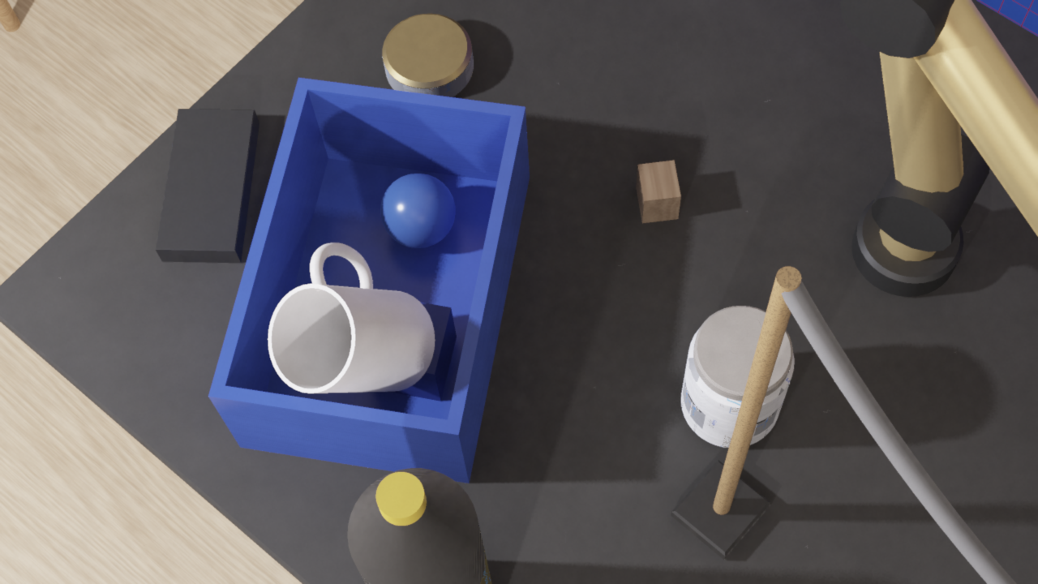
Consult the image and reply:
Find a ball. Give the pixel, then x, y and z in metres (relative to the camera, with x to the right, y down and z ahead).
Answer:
(418, 210), at (-0.088, -0.071, 1.280)

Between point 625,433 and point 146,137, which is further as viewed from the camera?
point 146,137

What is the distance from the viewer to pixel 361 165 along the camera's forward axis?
1374mm

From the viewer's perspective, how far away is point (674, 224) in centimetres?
133.9

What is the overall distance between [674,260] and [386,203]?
262 millimetres

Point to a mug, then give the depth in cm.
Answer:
(326,333), 119.3 cm

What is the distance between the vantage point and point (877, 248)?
1282 mm

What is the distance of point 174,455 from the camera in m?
1.261

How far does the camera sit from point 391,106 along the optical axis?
4.182ft

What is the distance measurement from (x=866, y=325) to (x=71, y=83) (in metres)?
1.606

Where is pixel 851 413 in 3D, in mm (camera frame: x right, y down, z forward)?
(283, 103, 1255)

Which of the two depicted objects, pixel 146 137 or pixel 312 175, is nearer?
pixel 312 175

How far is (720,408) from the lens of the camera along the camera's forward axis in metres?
1.166

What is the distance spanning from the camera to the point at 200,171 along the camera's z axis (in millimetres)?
1352

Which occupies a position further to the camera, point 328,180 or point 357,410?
point 328,180

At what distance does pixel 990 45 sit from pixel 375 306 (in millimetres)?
486

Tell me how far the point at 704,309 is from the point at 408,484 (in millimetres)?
461

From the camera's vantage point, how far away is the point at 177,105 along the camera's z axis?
7.944ft

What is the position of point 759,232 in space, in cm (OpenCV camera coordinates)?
(21.7, -5.4, 133.2)
